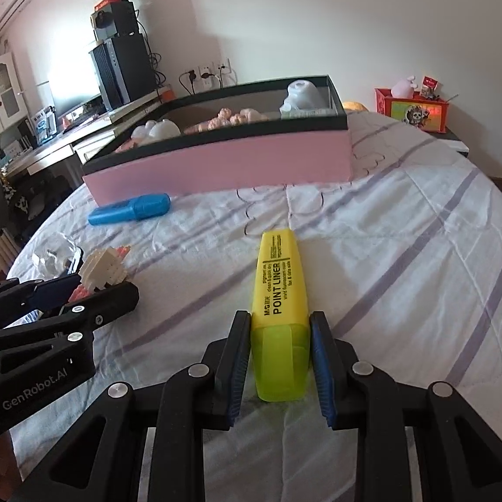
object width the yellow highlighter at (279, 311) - 2.4 centimetres
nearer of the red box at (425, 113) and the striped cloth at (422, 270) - the striped cloth
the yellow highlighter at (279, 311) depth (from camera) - 11.2 centimetres
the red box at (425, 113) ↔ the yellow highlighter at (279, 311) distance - 128.1 centimetres
